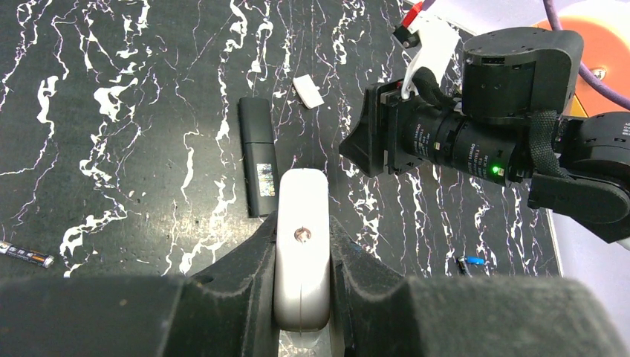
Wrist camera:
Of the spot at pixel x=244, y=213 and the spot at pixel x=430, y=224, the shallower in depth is the spot at pixel x=244, y=213.
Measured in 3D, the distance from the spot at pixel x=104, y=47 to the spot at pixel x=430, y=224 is 51.2 cm.
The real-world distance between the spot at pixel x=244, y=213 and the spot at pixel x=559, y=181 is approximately 30.3 cm.
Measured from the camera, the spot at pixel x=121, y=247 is 31.7 cm away.
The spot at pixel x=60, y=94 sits 32.4 cm from the camera.
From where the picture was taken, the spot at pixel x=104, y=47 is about 35.5 cm away.
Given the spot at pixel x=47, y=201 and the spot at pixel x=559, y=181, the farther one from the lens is the spot at pixel x=47, y=201.
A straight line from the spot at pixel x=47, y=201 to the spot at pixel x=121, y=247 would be 7.8 cm long.
